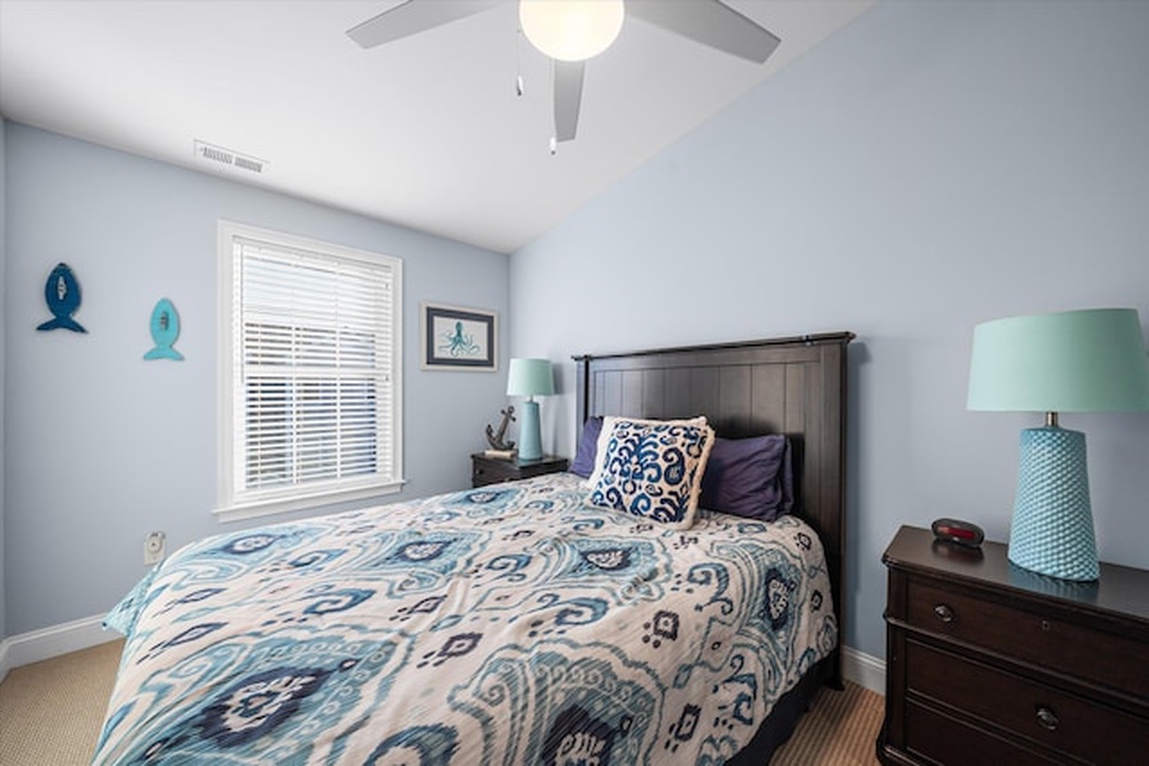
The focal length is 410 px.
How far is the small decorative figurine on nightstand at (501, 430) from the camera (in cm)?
337.4
